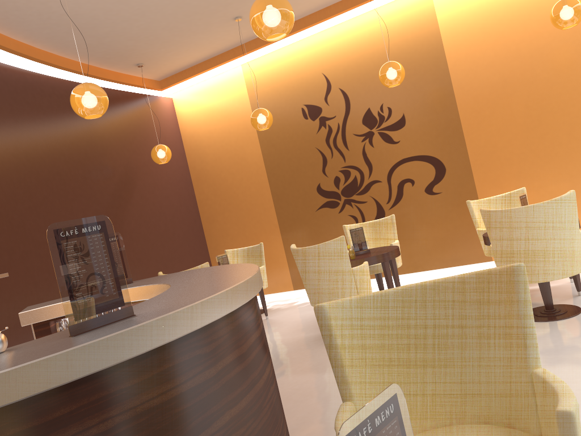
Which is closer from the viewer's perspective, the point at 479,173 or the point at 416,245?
the point at 479,173

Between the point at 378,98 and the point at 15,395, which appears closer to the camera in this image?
the point at 15,395

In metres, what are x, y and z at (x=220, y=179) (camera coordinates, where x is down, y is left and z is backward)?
(-0.67, 1.19, -8.63)

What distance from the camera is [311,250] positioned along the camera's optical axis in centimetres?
499

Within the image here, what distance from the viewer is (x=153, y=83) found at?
326 inches

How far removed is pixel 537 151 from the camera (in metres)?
6.35

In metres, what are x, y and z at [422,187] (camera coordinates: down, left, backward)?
(-0.43, -1.85, -7.07)

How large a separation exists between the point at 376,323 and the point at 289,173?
6239 mm

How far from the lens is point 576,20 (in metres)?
4.83

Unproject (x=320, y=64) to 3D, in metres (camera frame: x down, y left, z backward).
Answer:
(-2.30, -0.45, -7.55)

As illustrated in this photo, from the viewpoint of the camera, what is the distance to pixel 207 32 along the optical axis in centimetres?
684

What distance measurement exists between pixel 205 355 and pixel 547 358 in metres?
2.53

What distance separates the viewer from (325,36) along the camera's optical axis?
746 centimetres

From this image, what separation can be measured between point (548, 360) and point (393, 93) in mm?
4629

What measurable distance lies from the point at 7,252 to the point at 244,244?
3.97 m

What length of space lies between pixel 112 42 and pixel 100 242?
534cm

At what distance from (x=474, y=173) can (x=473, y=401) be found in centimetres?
538

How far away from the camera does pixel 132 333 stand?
5.59 ft

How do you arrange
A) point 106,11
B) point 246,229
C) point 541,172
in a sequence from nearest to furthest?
point 106,11 → point 541,172 → point 246,229

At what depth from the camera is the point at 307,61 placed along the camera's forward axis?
7.64 metres

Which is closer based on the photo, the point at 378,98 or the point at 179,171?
the point at 378,98

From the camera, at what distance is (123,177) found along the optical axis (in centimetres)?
746

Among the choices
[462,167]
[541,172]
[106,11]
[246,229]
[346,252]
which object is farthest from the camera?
[246,229]
